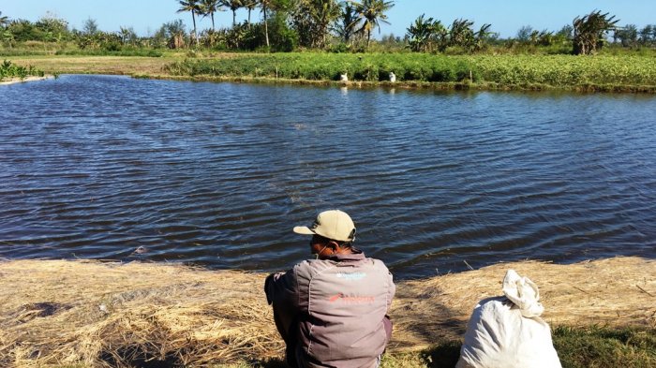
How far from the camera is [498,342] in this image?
12.9ft

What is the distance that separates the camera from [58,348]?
4703 millimetres

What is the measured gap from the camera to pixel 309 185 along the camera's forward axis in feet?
39.9

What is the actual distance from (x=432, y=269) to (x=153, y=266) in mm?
4649

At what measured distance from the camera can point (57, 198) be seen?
11.1 meters

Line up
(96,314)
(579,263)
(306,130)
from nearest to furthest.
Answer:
(96,314) → (579,263) → (306,130)

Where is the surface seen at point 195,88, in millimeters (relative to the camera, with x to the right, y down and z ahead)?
(-9886, -7126, 35719)

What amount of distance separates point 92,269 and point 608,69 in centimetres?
3907

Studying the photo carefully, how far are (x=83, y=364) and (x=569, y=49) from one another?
60598 mm

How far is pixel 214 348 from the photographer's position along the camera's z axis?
189 inches

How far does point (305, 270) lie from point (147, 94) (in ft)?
101

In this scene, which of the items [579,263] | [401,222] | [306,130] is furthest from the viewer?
[306,130]

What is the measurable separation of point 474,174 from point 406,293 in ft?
25.1

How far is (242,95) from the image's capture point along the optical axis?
31531mm

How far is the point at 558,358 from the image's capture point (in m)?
3.97

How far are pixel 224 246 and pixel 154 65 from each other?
4988 centimetres

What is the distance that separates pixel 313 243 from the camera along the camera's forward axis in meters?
3.59

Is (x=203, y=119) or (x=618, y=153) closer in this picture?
(x=618, y=153)

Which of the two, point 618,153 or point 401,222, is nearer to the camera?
point 401,222

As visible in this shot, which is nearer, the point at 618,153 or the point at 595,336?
the point at 595,336

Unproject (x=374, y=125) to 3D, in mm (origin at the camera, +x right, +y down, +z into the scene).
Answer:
(2009, -2516, 20750)

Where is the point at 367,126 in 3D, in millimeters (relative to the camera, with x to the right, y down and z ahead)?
(1700, -2440, 20453)

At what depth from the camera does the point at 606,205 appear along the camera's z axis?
11523 mm
